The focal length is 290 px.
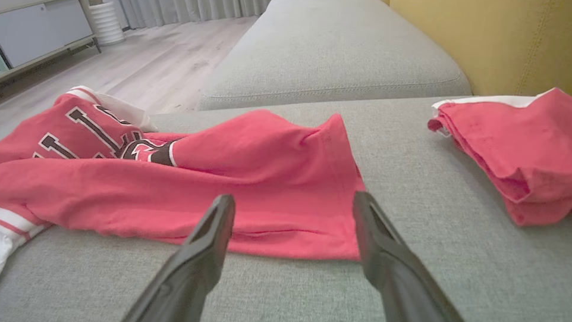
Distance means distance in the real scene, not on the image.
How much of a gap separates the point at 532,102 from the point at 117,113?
0.416 m

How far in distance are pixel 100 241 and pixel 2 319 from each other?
0.073m

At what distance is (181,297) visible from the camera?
67 millimetres

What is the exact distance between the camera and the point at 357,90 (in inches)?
21.45

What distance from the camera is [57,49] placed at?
89.01 inches

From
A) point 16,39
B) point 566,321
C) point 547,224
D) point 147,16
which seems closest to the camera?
point 566,321

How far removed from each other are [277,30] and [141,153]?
0.715m

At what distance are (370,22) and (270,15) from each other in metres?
0.440

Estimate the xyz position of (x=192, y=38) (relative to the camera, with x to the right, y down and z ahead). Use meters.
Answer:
(-0.852, -1.117, 2.751)

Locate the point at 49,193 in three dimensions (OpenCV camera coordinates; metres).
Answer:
(-0.180, 0.024, 0.219)

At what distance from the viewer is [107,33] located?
9.529 feet

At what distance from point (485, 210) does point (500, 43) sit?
436mm

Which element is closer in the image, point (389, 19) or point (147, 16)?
point (389, 19)

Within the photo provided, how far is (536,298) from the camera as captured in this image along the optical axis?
0.503ft

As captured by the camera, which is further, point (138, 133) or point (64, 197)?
point (138, 133)

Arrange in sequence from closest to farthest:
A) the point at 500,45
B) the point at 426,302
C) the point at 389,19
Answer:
the point at 426,302
the point at 500,45
the point at 389,19

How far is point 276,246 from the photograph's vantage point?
191 millimetres

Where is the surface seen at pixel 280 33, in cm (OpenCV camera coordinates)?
(-1.5, -34.5, 81.3)

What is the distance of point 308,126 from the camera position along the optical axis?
1.112 feet

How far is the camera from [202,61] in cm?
208.8

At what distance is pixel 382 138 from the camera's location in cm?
29.9

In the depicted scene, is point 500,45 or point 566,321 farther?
point 500,45

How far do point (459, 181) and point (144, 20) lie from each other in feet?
13.800
